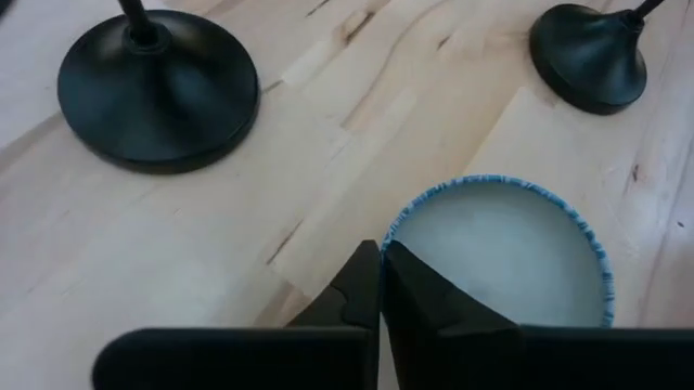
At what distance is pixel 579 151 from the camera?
18.3 centimetres

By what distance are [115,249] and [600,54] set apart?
0.792ft

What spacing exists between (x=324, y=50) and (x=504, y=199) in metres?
0.11

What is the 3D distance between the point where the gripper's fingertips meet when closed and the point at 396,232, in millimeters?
15

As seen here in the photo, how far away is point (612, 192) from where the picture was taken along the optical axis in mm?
178

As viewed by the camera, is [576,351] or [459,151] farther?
[459,151]

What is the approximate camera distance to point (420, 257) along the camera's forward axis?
123 mm

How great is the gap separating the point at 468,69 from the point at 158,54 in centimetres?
14.8

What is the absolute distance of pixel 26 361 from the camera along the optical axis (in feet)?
0.35

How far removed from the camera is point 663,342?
0.115ft

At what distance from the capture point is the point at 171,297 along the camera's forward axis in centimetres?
12.5

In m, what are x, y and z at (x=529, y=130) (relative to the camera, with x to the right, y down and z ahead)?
(0.094, -0.035, 0.182)

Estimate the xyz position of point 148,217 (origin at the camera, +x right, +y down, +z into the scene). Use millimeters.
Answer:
(-76, 7, 133)

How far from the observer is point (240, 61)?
5.60 inches

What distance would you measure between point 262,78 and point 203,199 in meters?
0.06

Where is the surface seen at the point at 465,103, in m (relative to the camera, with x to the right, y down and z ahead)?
(0.060, -0.049, 0.179)

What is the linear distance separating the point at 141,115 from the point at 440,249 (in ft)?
0.38

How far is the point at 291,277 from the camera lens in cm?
13.7

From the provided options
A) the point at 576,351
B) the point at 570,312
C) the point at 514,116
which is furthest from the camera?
the point at 514,116

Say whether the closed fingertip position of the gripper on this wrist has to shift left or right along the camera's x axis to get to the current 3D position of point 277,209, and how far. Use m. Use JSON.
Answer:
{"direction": "left", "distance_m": 0.039}

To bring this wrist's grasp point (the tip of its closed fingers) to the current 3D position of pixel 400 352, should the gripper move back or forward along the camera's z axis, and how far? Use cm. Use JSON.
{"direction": "back", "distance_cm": 2.7}

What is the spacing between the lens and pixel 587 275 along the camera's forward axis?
0.378 feet

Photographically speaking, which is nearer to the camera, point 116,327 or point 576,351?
point 576,351

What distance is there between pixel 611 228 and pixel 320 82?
15.7 cm

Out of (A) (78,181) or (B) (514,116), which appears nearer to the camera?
(A) (78,181)

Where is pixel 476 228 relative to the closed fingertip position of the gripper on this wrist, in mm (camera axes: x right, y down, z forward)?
(35, -9, 14)

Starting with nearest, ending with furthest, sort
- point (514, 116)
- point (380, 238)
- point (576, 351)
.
1. point (576, 351)
2. point (380, 238)
3. point (514, 116)
